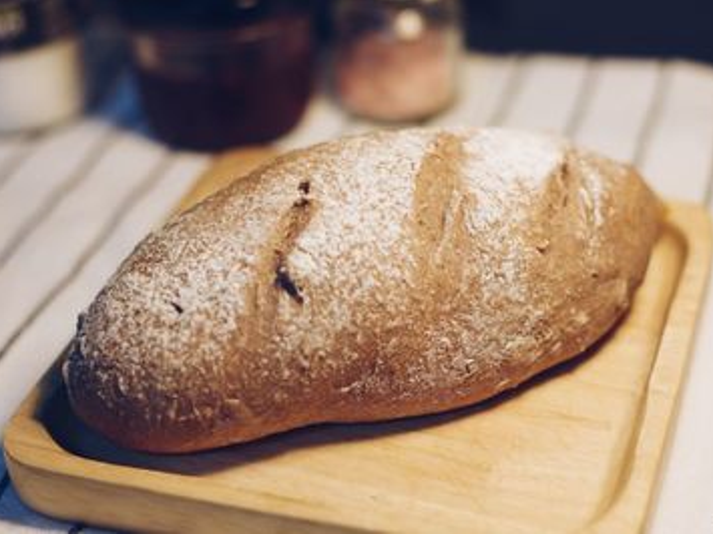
**Is the loaf of bread small enough across to fit a 6 cm opening?**
No.

**Quick question, how long is the loaf of bread?**
23.0 cm.

**Range to the loaf of bread?**
62.8 cm.

